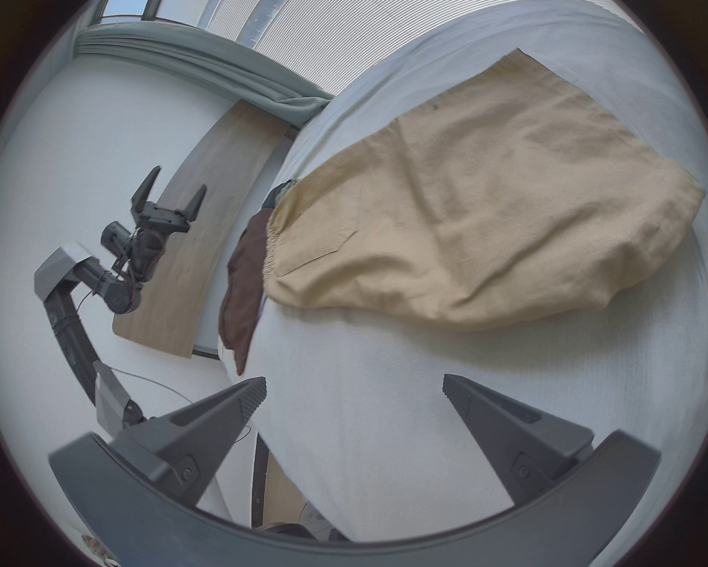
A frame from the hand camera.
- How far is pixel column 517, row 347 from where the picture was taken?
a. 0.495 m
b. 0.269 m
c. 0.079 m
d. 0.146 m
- c. 0.079 m
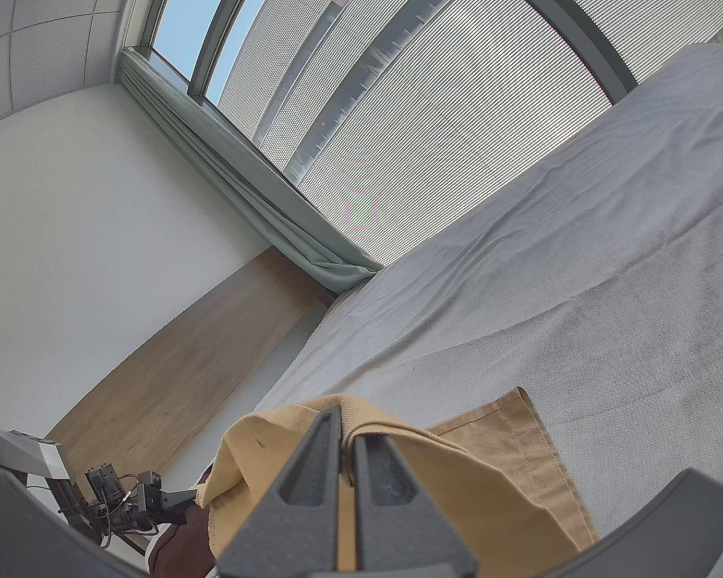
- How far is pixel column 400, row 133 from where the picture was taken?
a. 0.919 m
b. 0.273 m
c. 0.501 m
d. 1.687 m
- a. 0.919 m
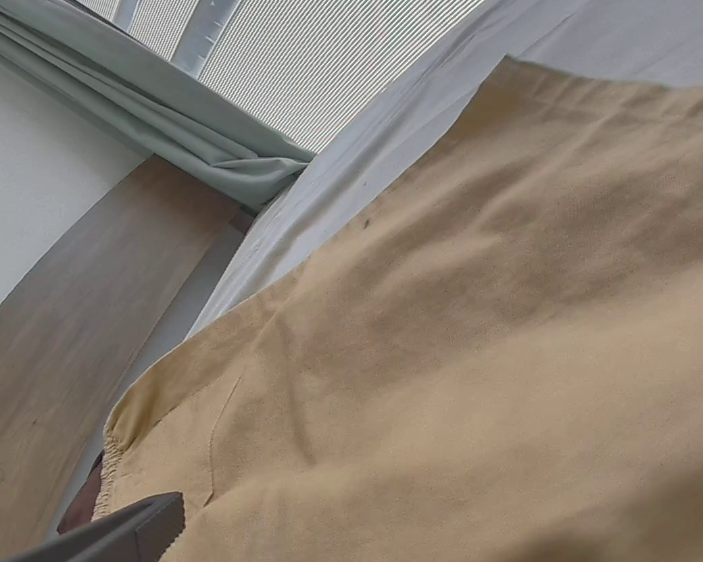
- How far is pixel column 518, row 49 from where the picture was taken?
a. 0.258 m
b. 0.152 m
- a. 0.258 m
